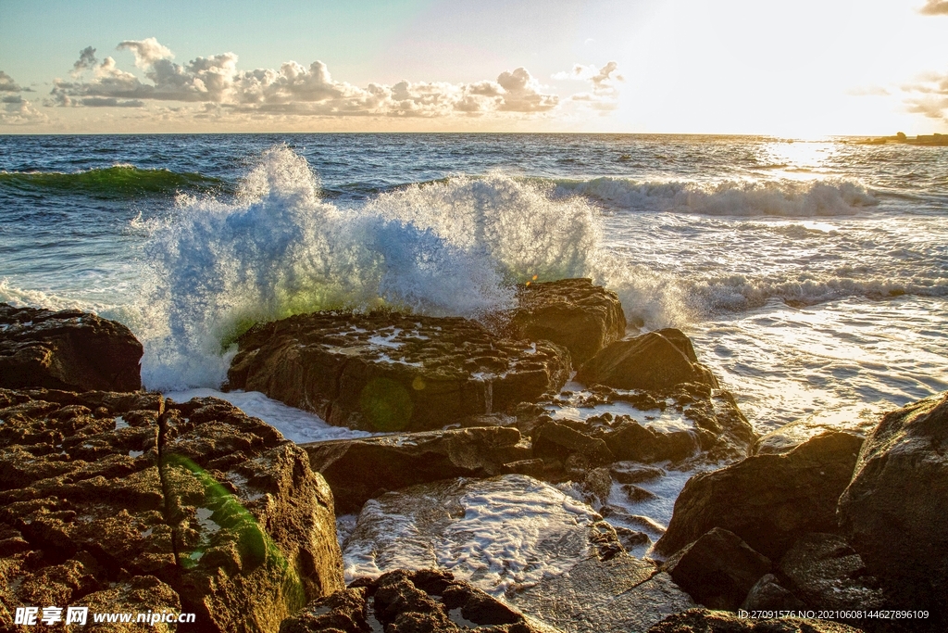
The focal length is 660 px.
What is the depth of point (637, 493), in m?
3.848
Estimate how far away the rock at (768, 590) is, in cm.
248.2
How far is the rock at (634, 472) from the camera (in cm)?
406.2
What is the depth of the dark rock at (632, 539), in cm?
335.2
